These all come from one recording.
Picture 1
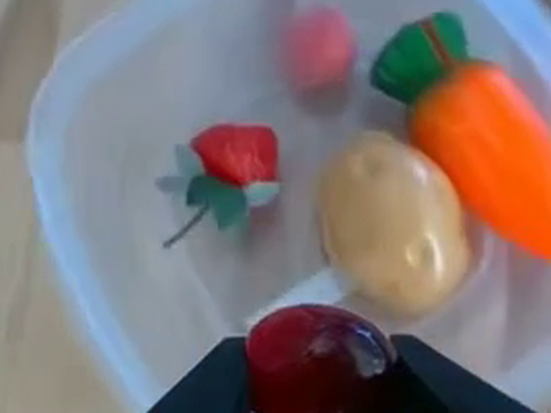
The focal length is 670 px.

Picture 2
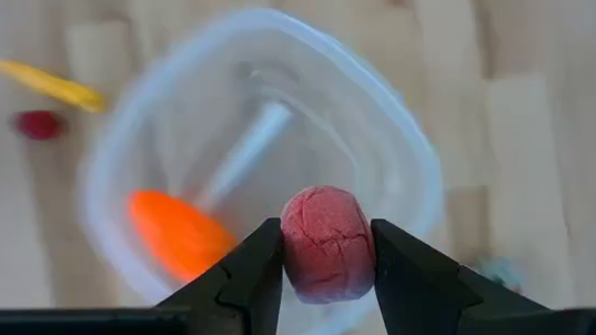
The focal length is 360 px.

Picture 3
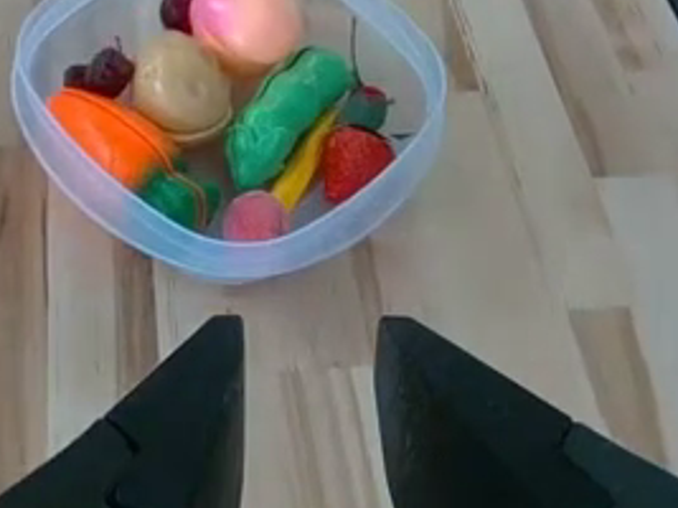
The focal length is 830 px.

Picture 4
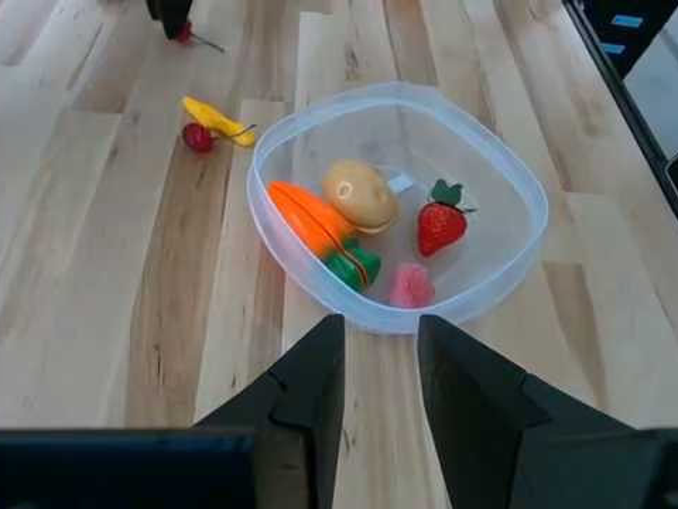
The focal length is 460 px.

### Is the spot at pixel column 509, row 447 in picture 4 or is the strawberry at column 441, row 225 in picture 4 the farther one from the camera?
The strawberry at column 441, row 225 in picture 4, it's more distant.

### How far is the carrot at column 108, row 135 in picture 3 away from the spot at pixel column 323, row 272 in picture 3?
That's roughly 112 millimeters.

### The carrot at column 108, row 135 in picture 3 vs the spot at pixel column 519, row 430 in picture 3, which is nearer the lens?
The spot at pixel column 519, row 430 in picture 3 is nearer.

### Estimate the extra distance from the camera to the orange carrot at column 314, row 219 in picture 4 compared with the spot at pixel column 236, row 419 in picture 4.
The orange carrot at column 314, row 219 in picture 4 is 211 millimeters farther back.

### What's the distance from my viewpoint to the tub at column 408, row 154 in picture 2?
Approximately 240 millimeters.

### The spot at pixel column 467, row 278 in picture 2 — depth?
The camera is 69 millimeters from the spot at pixel column 467, row 278 in picture 2.

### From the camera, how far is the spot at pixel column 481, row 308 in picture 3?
Roughly 379 millimeters.

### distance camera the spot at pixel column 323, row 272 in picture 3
Estimated at 370 millimeters.

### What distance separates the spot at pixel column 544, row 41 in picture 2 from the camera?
It's 242 millimeters away.

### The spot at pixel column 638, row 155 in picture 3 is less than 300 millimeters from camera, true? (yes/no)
no

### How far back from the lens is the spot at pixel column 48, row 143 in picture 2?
Looks like 234 millimeters.

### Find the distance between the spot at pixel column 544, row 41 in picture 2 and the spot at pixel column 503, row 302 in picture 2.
They're about 250 millimeters apart.

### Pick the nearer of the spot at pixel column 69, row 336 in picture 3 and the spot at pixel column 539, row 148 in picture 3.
It looks like the spot at pixel column 69, row 336 in picture 3 is nearer.

